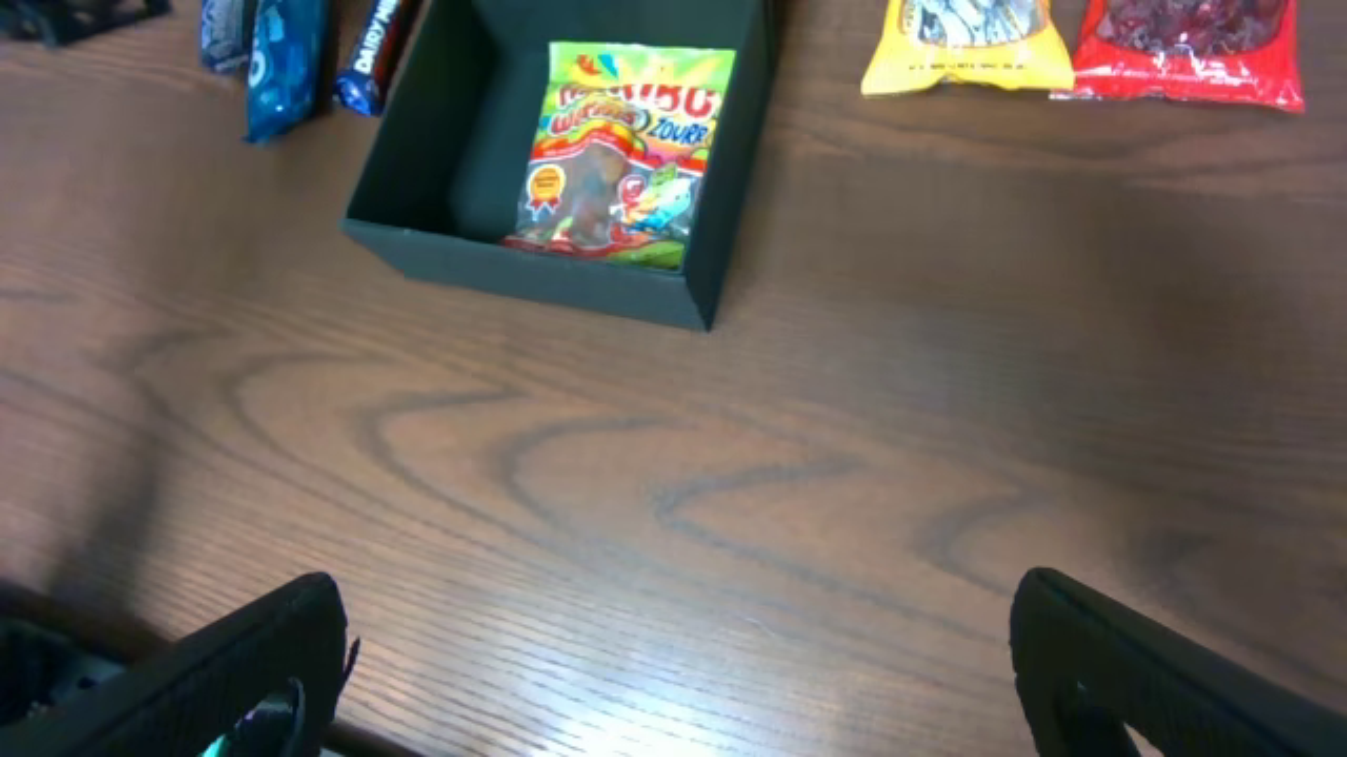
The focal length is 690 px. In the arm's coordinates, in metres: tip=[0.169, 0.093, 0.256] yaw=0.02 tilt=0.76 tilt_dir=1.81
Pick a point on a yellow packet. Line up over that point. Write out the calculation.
Yellow packet: pixel (956, 41)
Spot straight below the gripper: (776, 602)
Offset right in the image ≈ 0.116 m
Offset up in the image ≈ 0.304 m
Image right, in the arm's axes = (cos(yaw), sin(yaw)) = (cos(0.02), sin(0.02)) = (1.000, 0.020)
Image up, in the arm's axes = (-sin(yaw), cos(yaw)) = (-0.020, 1.000)
Move = offset right · image right + offset up · image up = 0.116 · (1.000, 0.020) + 0.304 · (-0.020, 1.000) = (0.110, 0.306) m
New position = tip + move = (0.169, 0.093) + (0.110, 0.306) = (0.279, 0.399) m
Distance to move = √(0.110² + 0.306²) = 0.325 m
Lined up before moving (within 0.02 m)? 0.325 ≥ 0.02, so no
